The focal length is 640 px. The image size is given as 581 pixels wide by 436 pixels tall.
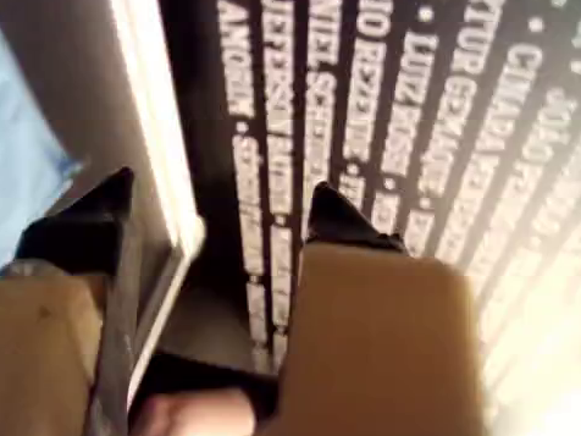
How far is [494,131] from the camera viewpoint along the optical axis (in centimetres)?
64.1

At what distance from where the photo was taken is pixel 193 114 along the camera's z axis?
737 millimetres

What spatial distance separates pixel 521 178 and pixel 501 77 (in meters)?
0.135

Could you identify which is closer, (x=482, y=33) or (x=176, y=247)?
(x=482, y=33)

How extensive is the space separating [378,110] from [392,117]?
1.6 cm

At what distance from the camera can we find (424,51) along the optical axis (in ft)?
1.925

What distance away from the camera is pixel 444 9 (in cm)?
54.7

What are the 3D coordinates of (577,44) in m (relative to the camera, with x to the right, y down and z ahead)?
(0.228, -0.138, 0.543)

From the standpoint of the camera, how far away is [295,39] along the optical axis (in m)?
0.612

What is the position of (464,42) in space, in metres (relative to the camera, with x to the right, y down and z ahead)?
(0.146, -0.148, 0.568)

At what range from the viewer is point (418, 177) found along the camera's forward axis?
72.4cm

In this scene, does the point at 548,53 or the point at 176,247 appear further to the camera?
the point at 176,247

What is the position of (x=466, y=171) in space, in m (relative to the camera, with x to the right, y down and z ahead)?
(0.183, -0.048, 0.696)

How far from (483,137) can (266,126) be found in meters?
0.226

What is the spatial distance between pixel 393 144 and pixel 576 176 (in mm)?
178

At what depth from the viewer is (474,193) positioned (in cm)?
71.9

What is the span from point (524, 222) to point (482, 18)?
0.273 metres

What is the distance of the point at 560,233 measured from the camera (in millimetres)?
735

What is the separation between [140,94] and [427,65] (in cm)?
26.2

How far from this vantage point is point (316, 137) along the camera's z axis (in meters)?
0.715
